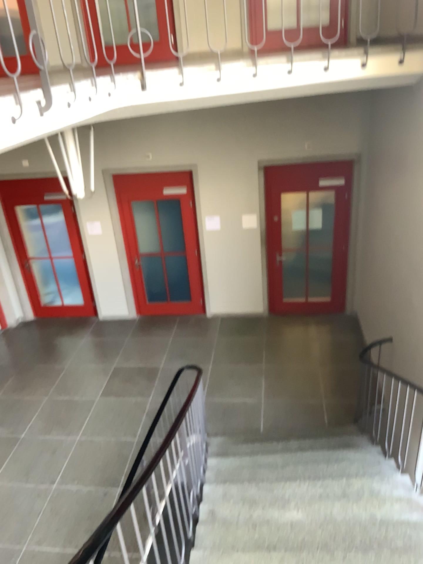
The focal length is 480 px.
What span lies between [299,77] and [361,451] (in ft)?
10.9

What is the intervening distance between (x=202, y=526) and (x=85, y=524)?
1753mm

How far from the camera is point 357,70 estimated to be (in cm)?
374

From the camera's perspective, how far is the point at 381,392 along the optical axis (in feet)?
13.8

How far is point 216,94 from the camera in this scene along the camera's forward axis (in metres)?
3.62

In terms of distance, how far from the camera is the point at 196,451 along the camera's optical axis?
325 centimetres

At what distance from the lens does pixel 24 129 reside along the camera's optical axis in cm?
241

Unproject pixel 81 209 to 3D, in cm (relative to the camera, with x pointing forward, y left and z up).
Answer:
(496, 137, 74)

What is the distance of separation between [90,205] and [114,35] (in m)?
2.05

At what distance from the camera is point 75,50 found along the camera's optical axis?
108 inches

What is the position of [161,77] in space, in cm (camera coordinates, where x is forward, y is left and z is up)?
(350, 38, 150)

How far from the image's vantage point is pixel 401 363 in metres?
4.08

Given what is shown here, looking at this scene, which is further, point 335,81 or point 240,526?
point 335,81

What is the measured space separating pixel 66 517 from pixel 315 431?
258 cm

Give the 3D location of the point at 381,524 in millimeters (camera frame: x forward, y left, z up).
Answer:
(3100, -1102, -1592)

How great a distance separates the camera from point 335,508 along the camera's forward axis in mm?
3354

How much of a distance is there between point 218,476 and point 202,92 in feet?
10.3

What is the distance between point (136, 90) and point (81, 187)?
1284mm

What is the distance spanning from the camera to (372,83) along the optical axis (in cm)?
380
